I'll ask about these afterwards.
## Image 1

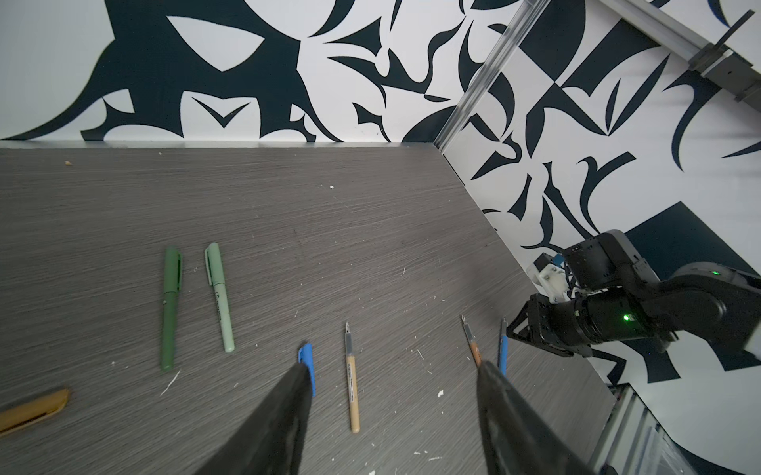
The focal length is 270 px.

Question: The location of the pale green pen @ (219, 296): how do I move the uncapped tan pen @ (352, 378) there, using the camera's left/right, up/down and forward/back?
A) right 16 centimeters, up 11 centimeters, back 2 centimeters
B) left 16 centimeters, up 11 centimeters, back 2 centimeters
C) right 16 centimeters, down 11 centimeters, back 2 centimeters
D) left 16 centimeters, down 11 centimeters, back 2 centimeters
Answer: B) left 16 centimeters, up 11 centimeters, back 2 centimeters

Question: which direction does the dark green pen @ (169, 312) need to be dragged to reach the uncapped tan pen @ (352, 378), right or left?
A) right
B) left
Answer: A) right

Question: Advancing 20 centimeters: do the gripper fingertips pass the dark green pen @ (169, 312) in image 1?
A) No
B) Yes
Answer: B) Yes

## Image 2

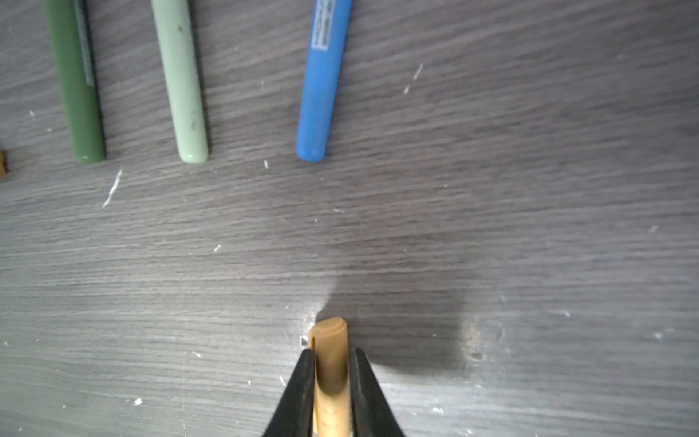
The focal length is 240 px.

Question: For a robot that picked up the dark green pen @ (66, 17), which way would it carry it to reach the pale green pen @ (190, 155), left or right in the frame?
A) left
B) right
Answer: B) right

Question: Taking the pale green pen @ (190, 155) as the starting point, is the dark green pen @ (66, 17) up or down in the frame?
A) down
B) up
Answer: B) up

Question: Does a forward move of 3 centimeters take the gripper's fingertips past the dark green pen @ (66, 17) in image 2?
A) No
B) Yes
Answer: A) No

